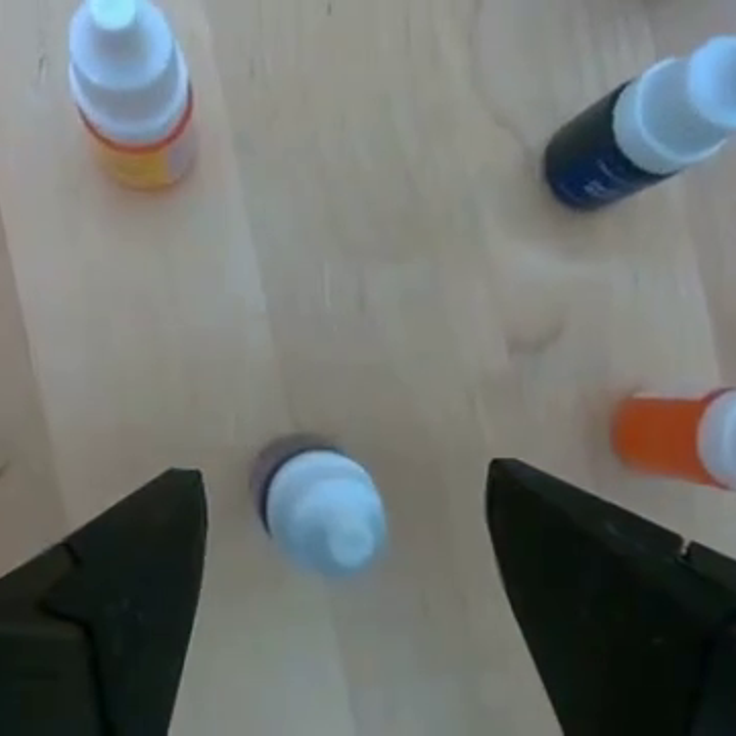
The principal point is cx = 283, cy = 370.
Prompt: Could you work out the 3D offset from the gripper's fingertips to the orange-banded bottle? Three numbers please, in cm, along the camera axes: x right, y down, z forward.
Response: (-3.1, -5.7, -2.0)

